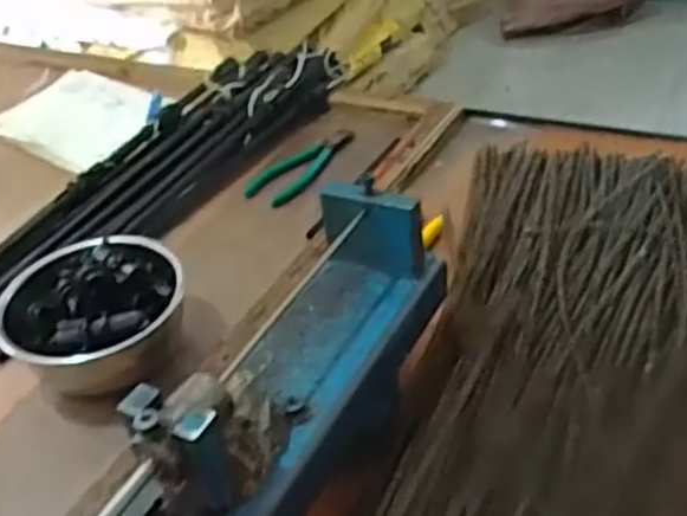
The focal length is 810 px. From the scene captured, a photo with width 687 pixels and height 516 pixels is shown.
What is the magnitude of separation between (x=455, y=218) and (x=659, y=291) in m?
0.19

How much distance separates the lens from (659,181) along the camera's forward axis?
737mm

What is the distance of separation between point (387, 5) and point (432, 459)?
186.6cm

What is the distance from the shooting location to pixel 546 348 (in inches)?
23.10

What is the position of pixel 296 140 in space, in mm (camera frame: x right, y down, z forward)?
(-54, -134, 917)

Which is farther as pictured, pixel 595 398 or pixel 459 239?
pixel 459 239

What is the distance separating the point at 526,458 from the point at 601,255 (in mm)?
224

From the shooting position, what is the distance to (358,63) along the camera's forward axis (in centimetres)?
219.1

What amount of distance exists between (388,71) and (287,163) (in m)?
1.49

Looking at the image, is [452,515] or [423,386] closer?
[452,515]

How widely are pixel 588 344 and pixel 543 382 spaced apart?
0.164ft

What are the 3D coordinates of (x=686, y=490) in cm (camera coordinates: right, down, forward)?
(20.3, 13.8, 49.1)

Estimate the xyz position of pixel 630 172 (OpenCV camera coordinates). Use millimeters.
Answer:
(264, -79, 761)

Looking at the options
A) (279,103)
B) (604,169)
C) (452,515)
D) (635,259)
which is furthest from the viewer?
(279,103)

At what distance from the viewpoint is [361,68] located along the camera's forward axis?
86.68 inches

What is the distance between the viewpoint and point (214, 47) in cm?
184.0

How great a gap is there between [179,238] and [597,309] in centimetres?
43.4

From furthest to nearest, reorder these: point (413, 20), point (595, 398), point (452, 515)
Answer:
point (413, 20)
point (595, 398)
point (452, 515)

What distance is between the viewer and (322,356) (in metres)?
0.50

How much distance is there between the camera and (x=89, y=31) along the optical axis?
1925 millimetres

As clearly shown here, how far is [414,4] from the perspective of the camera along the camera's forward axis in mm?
2252

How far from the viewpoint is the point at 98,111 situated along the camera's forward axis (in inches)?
38.20

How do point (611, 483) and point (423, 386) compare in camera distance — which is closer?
point (611, 483)
